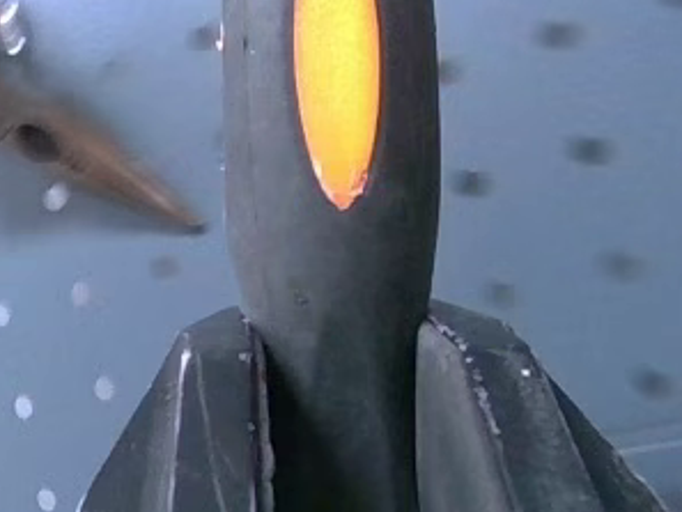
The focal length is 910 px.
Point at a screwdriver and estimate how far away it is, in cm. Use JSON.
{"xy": [329, 184], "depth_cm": 8.8}
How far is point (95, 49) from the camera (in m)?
0.204
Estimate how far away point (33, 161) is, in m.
0.208
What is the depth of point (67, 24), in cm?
20.6
